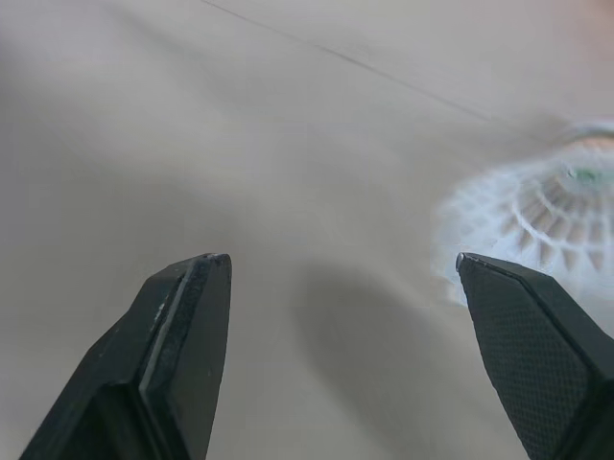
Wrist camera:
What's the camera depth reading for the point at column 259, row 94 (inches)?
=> ~6.7 inches
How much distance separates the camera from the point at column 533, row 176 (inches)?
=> ~5.8 inches
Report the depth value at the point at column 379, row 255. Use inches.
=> ~5.1 inches
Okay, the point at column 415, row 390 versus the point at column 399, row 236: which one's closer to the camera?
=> the point at column 415, row 390
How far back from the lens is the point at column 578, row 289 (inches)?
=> ~4.9 inches
